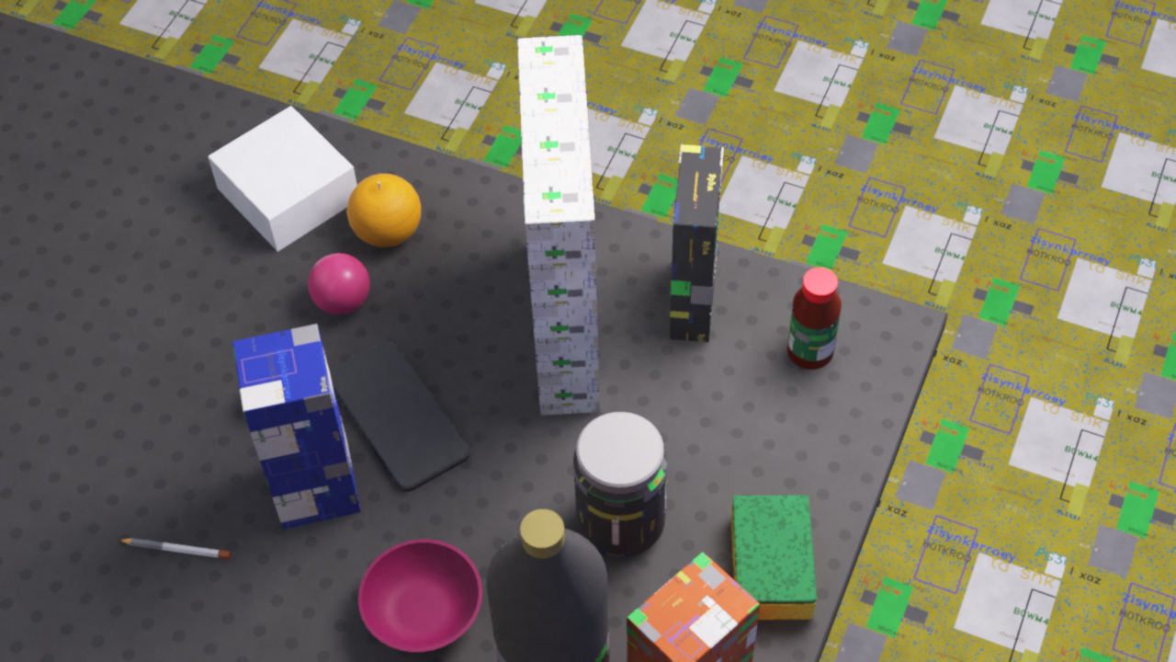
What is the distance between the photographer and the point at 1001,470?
2.420 meters

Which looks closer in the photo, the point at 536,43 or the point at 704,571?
the point at 704,571

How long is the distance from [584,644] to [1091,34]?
1924mm

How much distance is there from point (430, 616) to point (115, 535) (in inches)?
11.72

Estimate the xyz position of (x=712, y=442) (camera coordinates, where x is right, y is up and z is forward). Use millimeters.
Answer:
(114, -102, 1617)

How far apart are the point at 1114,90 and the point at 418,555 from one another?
1.708m

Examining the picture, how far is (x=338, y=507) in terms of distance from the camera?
1566 millimetres

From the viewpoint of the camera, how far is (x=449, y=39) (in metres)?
2.903

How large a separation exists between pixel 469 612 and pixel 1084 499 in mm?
1174

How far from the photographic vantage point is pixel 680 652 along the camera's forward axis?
1.364 metres

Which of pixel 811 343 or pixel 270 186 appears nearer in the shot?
pixel 811 343

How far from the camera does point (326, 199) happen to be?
5.743 ft

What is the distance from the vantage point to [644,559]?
1.550 metres

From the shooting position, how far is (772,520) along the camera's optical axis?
1528 mm

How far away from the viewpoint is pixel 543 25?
9.571 feet

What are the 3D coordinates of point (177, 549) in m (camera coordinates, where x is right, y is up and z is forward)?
(-0.361, -0.192, 1.559)

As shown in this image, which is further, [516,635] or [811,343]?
[811,343]
